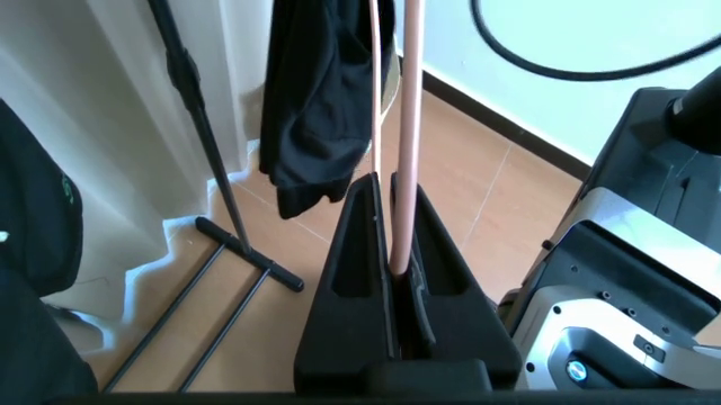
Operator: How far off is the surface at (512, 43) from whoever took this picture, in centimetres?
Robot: It's roughly 128.6 cm from the lens.
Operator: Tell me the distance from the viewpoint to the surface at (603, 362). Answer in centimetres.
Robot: Approximately 33.0 cm.
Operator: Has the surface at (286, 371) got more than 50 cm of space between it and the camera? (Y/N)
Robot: Y.
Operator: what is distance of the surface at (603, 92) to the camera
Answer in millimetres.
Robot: About 1240 mm.
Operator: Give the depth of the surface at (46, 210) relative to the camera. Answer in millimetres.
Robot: Around 453 mm.
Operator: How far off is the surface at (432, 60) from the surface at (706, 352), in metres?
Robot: About 1.415 m, straight-line.
